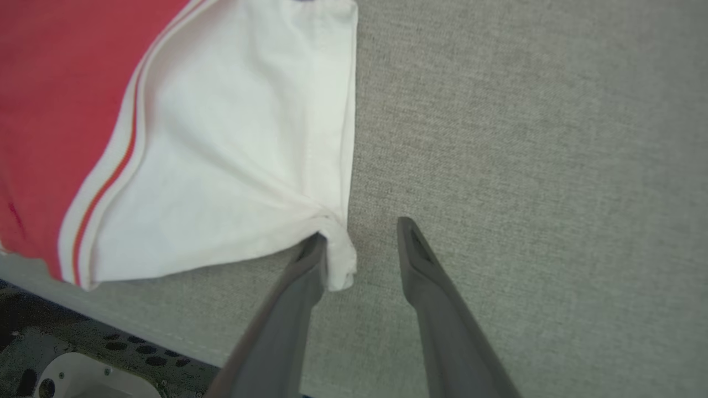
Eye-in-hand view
distance camera to point (577,288) - 4.5 inches.
point (66,94) depth from viewpoint - 5.2 inches.
depth reading for point (347,324) - 4.6 inches.
point (497,303) distance from viewpoint - 4.5 inches.
3D distance between point (399,109) and point (577,288) - 4.3 inches.
point (607,50) distance to camera - 4.8 inches.
